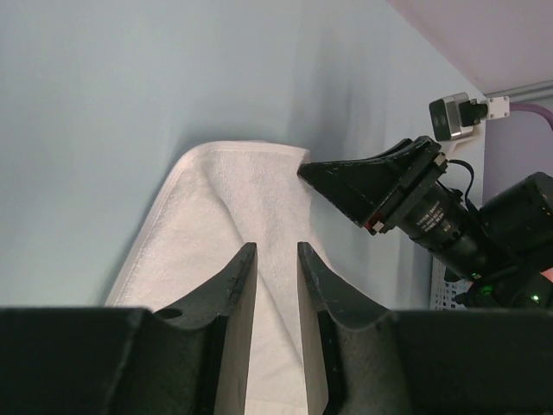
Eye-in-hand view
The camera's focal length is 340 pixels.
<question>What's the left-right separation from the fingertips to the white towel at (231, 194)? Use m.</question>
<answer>Approximately 0.040 m to the left.</answer>
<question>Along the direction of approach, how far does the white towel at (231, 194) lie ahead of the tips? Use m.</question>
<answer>Around 0.114 m to go.</answer>
